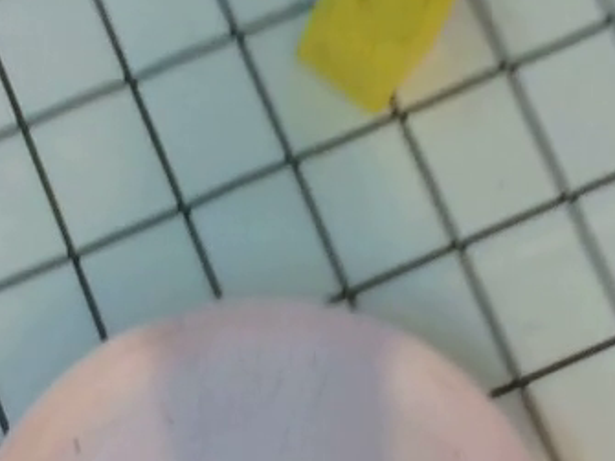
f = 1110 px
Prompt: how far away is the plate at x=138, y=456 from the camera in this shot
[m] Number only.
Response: 0.339

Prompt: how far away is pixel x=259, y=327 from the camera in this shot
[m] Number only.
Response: 0.354

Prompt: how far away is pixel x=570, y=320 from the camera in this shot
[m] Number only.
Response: 0.362

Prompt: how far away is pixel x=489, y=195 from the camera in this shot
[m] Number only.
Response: 0.372

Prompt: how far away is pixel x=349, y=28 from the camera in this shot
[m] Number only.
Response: 0.358

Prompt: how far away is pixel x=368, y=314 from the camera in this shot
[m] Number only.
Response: 0.357

